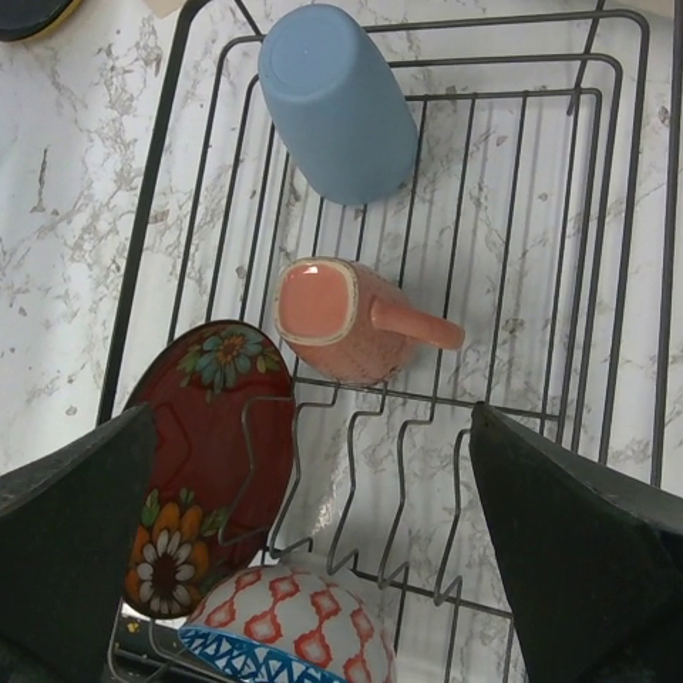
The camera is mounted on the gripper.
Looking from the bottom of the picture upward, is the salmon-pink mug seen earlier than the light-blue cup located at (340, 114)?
Yes.

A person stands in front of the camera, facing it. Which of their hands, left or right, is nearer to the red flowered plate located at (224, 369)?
Right.

